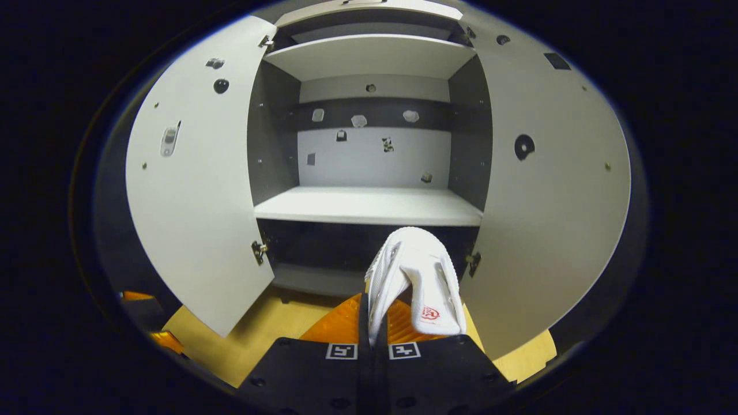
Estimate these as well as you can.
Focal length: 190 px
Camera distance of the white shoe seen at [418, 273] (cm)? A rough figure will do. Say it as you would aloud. twelve centimetres
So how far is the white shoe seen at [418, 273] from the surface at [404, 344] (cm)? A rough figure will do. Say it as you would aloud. six centimetres
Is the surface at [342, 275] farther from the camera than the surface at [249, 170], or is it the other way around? the surface at [342, 275]
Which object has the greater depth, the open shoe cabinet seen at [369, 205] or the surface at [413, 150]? the surface at [413, 150]
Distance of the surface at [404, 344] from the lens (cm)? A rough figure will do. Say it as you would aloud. six centimetres
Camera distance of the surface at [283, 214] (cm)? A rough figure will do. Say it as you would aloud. thirty-two centimetres
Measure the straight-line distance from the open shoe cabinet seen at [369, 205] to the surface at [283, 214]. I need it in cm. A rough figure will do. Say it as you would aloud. seventeen centimetres
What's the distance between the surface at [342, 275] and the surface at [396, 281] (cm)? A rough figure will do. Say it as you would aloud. thirty-four centimetres
